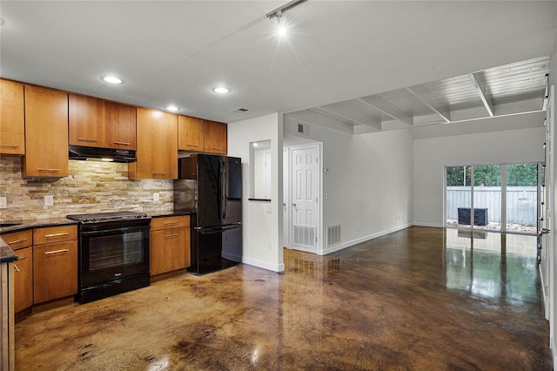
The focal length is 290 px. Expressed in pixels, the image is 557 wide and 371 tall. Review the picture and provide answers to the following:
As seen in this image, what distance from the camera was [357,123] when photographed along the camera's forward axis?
6.26m

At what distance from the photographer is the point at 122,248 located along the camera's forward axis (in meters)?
3.72

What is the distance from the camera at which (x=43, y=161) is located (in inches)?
130

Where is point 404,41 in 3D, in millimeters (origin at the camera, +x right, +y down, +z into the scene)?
(997, -1141, 2285)

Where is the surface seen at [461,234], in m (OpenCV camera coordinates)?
(5.12, 1.37, 8.05)

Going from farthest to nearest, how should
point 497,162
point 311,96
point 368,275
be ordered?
point 497,162, point 368,275, point 311,96

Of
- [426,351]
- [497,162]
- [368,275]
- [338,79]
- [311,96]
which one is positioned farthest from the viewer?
[497,162]

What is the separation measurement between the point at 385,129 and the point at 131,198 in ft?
16.6

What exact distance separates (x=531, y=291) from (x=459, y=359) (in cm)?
238

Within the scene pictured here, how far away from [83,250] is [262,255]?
2.51m

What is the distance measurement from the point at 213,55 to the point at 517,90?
4.54m

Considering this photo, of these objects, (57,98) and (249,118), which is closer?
(57,98)

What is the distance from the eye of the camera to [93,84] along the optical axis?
3236 millimetres

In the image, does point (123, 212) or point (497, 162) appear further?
point (497, 162)

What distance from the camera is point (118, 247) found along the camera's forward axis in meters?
3.69

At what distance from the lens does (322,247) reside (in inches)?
225

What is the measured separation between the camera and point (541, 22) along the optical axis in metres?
2.03

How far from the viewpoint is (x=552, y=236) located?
2414 mm

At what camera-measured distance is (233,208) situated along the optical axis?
193 inches

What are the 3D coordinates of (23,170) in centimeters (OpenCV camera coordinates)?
(-295, -18, 333)

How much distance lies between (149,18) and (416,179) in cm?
986

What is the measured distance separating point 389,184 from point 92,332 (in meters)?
7.59

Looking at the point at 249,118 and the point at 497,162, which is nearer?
the point at 249,118
